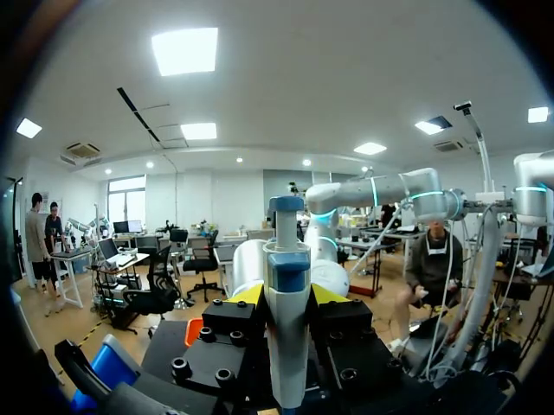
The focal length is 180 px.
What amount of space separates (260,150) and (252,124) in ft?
3.529

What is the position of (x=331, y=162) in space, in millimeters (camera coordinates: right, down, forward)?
(1329, -1565, 5117)

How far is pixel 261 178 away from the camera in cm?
543.0

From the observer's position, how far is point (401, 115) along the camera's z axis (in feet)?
7.134

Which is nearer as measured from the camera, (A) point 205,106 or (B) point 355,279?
(A) point 205,106

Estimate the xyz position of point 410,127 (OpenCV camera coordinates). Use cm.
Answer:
(230.1, -163.9, 251.3)

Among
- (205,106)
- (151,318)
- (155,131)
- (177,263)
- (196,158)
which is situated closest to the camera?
(151,318)

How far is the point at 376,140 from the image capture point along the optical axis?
3.411m

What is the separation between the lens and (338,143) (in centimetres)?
375.5

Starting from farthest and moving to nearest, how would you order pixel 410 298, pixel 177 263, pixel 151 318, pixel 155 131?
1. pixel 177 263
2. pixel 155 131
3. pixel 151 318
4. pixel 410 298

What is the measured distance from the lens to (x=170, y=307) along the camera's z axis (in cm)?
114.0

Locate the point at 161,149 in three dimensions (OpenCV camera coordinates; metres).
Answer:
(-2.584, -1.402, 2.999)

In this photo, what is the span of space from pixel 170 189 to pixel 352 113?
487.3 centimetres

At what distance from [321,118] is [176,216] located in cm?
440.4

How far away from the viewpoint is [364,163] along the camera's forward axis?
5.066m

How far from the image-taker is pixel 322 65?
137.4 centimetres

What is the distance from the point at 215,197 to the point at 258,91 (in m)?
3.612

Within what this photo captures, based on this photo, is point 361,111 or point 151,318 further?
point 361,111

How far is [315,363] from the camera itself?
0.390 meters

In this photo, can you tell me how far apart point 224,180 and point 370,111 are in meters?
4.134

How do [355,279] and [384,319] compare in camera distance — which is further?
[355,279]

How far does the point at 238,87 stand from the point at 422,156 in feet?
17.056

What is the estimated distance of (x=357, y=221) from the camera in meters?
4.844
